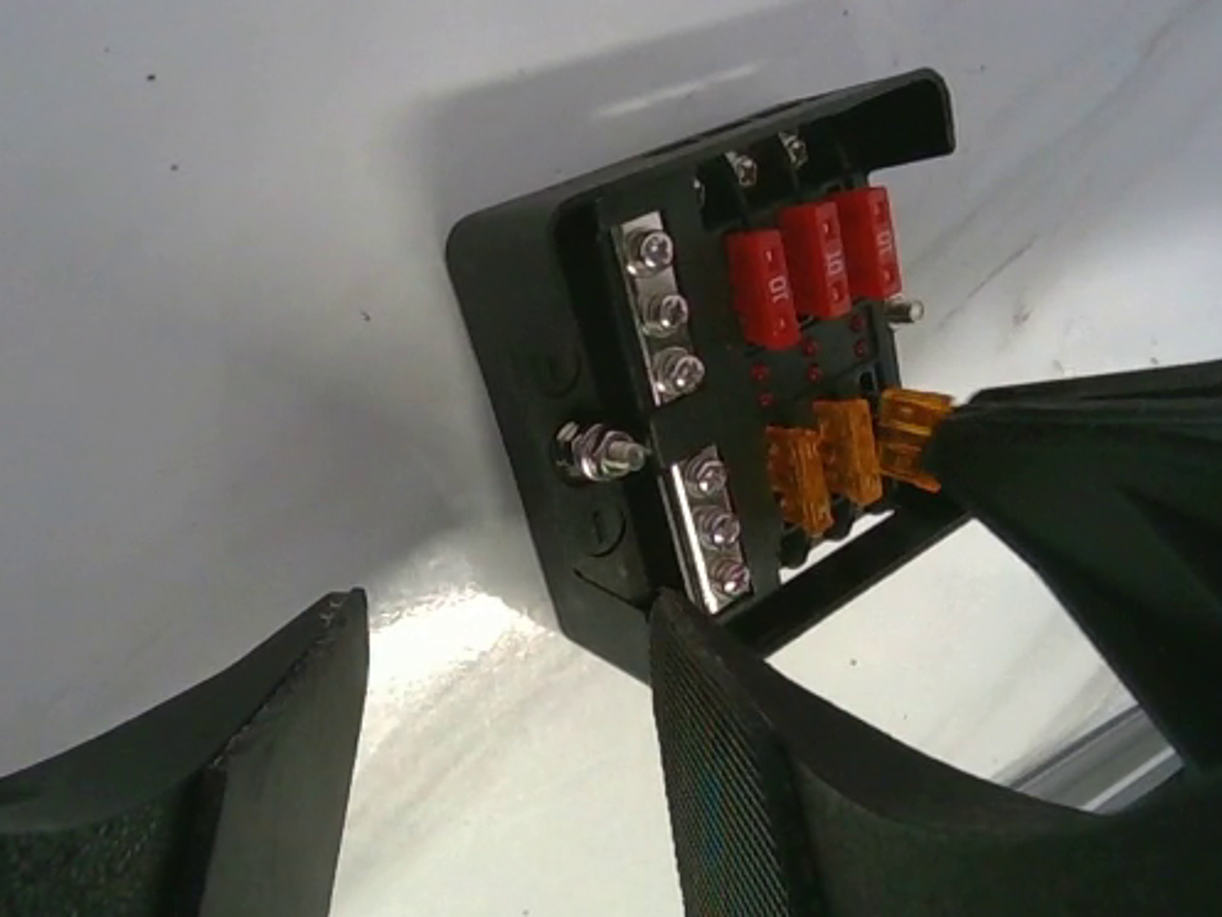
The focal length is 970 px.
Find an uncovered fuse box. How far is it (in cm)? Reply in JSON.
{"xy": [686, 309], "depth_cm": 15.4}
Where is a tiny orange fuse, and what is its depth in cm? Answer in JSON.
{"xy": [910, 415], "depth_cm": 17.4}
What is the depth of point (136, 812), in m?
0.065
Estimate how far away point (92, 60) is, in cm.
13.0
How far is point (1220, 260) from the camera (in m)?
0.282
